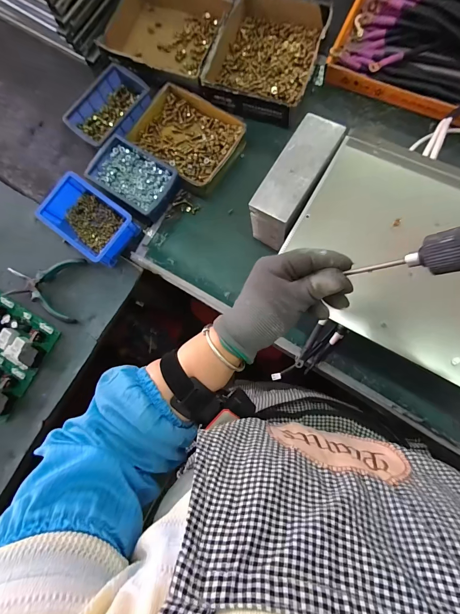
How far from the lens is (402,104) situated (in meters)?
0.52

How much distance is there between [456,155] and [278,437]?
1.821 feet

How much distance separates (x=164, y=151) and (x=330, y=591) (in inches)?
24.13

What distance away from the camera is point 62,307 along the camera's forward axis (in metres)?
0.54

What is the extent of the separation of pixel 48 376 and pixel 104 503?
1.246ft

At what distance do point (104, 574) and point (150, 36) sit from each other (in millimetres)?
810

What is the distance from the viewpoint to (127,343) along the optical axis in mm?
976

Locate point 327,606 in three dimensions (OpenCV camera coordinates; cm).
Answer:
(4.8, 14.8, 15.0)

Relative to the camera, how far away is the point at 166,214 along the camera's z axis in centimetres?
55.3

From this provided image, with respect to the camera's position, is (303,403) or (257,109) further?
(257,109)

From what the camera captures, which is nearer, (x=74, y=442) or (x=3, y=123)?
(x=74, y=442)

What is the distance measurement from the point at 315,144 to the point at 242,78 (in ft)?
0.87

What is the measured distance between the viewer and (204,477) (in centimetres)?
20.5

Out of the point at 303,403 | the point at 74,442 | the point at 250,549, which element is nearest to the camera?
the point at 250,549

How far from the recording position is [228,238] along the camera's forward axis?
53.5 cm

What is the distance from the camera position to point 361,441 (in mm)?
284

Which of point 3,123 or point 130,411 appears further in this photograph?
point 3,123

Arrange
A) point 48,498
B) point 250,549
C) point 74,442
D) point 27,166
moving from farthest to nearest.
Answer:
1. point 27,166
2. point 74,442
3. point 48,498
4. point 250,549

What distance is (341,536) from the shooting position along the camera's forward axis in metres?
0.18

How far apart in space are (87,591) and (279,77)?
2.360ft

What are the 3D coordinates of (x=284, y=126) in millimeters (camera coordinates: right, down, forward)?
(97, -319, 537)

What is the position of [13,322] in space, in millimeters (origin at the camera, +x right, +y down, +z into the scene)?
(-377, 27, 530)

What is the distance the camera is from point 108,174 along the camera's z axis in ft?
1.76
